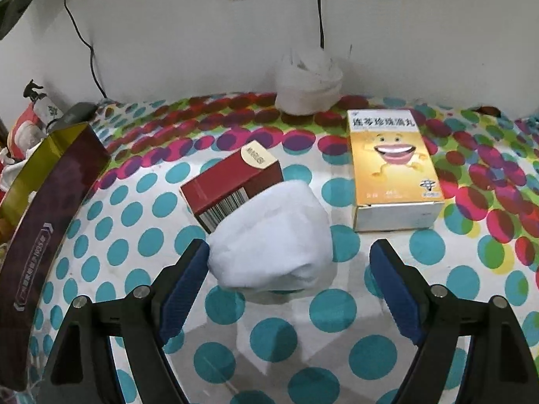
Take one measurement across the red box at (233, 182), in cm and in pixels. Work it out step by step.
Physical span ≈ 5.9 cm
Opposite edges: (192, 212), (271, 155)
Span in pixels = sqrt((271 - 192)^2 + (212 - 155)^2) = 97 px
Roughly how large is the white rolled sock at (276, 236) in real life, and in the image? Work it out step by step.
Physical span ≈ 5.9 cm
Opposite edges: (206, 242), (331, 232)
Span in pixels = sqrt((331 - 206)^2 + (242 - 232)^2) = 125 px
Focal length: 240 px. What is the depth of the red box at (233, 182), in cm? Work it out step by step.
Distance = focal length * physical span / span in pixels = 240 * 5.9 / 97 = 14.6 cm
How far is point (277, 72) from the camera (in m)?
0.204
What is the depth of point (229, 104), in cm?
25.8
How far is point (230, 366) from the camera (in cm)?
9.3
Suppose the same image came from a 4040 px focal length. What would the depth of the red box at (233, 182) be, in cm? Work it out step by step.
Distance = focal length * physical span / span in pixels = 4040 * 5.9 / 97 = 245.7 cm
